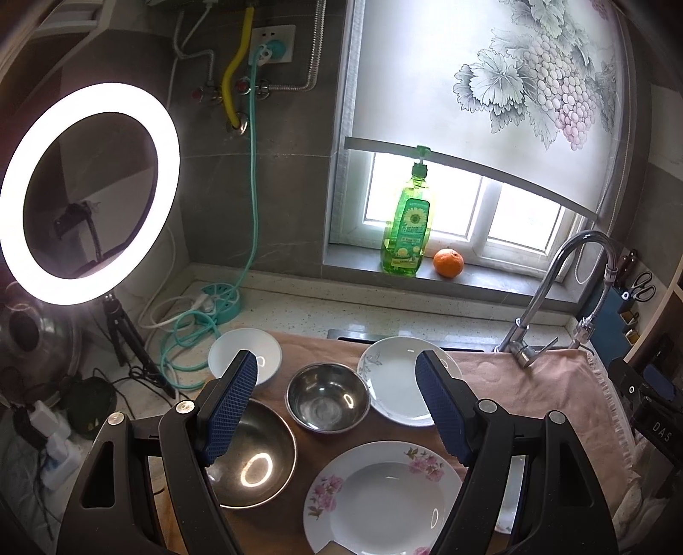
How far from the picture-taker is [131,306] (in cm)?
40.6

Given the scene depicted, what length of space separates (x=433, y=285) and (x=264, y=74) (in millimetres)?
579

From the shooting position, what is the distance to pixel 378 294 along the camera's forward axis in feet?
1.967

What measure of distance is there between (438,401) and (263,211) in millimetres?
518

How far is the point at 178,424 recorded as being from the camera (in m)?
0.062

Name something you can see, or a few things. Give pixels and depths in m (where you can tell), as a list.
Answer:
- grey sprig (373, 360): 0.429 m
- white bowl (232, 346)
- larger steel bowl (252, 457): 0.257 m
- floral-rimmed plate (380, 500): 0.239 m
- small steel bowl (327, 397): 0.350 m

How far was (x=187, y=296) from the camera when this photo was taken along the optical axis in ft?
1.683

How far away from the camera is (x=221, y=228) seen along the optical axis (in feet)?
1.829

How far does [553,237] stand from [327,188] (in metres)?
0.745

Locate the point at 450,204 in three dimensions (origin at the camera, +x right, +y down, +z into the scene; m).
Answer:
(0.296, -0.208, 0.619)

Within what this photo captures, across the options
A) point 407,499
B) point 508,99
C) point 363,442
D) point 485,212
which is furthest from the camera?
point 485,212

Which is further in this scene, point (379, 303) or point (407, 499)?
point (379, 303)

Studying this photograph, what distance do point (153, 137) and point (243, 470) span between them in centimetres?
40.5

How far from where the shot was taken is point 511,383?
1.310 feet

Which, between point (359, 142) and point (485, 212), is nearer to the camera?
point (359, 142)

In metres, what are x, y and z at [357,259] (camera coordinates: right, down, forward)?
(0.049, -0.057, 0.618)

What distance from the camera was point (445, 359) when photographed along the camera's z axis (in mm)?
422

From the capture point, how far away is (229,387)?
85 mm
